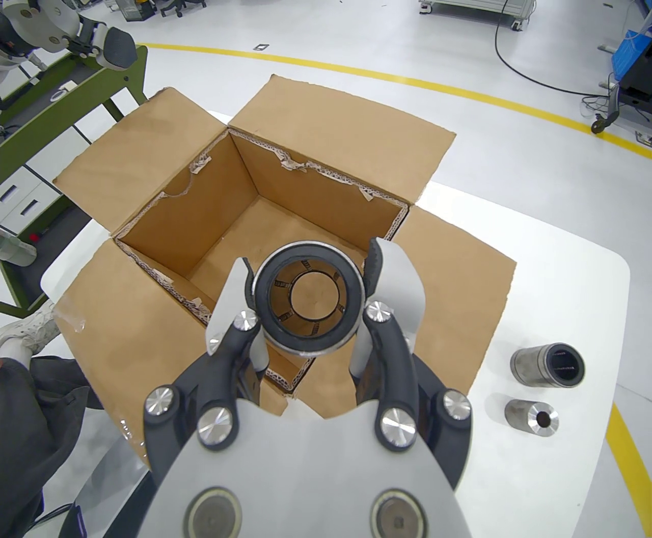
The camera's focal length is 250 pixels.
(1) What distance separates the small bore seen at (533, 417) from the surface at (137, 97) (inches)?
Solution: 38.7
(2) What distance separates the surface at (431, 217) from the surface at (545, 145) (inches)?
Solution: 64.8
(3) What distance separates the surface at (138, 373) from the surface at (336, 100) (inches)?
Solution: 15.9
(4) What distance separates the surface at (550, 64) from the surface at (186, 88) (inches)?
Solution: 114.0
